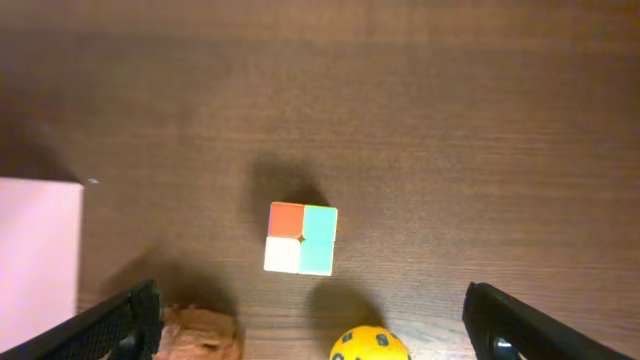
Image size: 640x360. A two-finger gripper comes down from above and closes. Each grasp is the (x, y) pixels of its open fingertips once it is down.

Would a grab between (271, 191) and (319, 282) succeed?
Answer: Yes

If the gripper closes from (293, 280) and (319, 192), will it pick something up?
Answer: Yes

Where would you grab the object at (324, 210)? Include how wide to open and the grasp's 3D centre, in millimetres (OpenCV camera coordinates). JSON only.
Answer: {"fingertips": [[258, 230], [343, 239]], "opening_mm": 71, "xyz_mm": [-13, 47, 270]}

